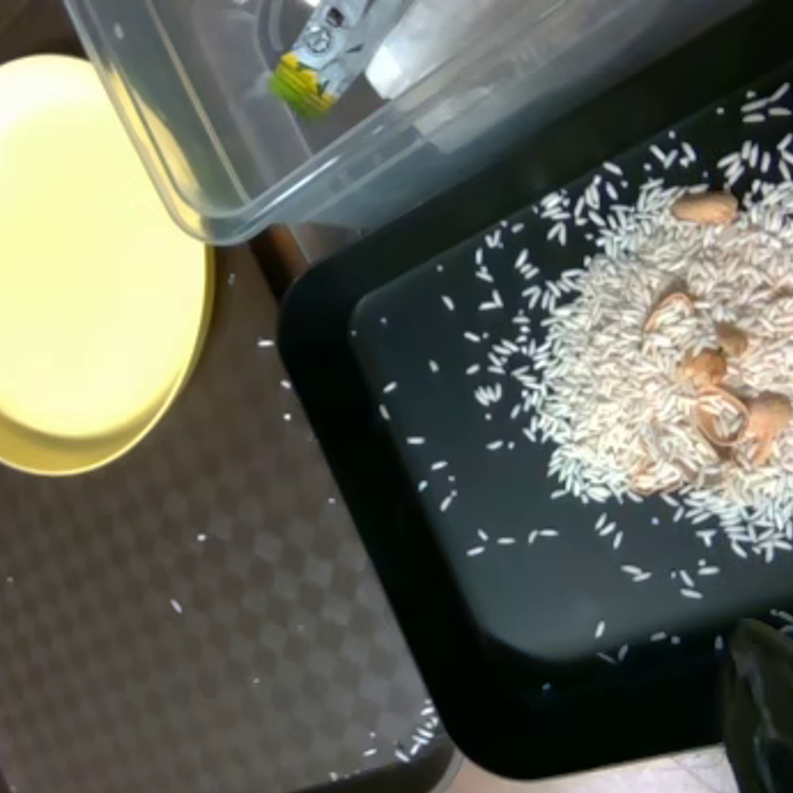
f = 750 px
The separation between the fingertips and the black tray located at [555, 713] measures 21cm.
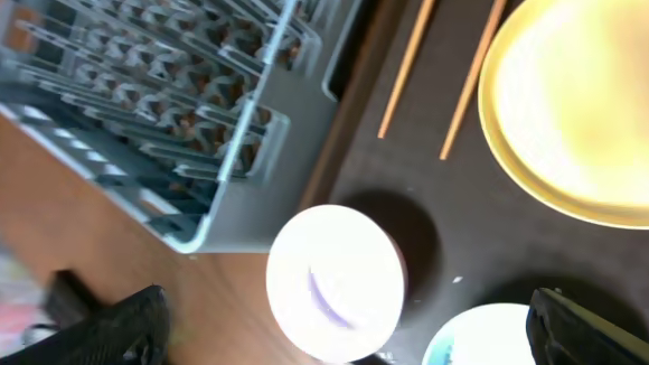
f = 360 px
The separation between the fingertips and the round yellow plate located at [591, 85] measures 26cm.
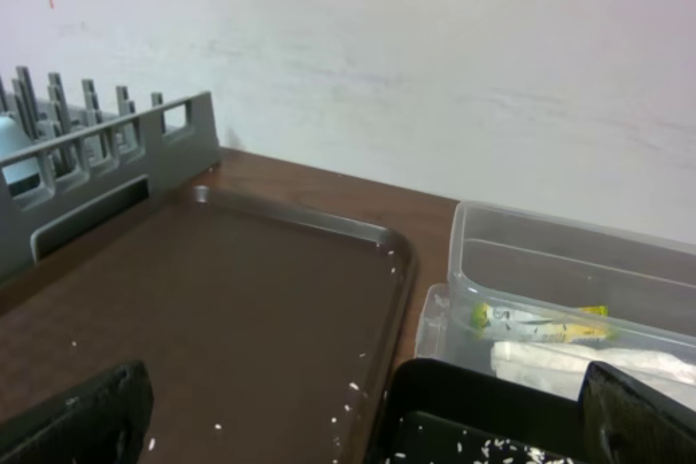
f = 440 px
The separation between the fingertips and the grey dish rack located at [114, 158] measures 43cm.
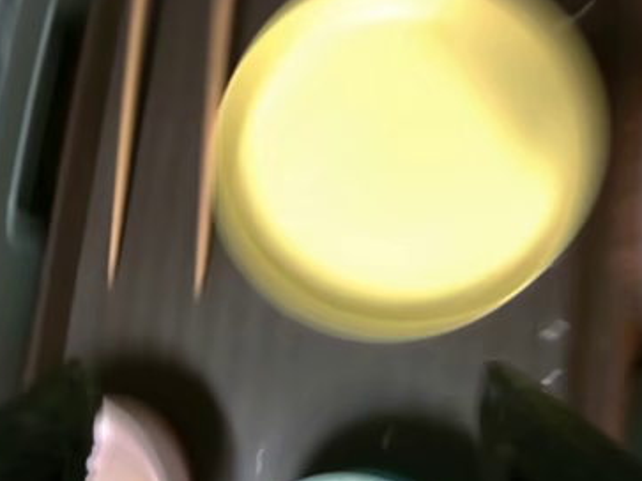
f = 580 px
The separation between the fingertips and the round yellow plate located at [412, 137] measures 22cm.
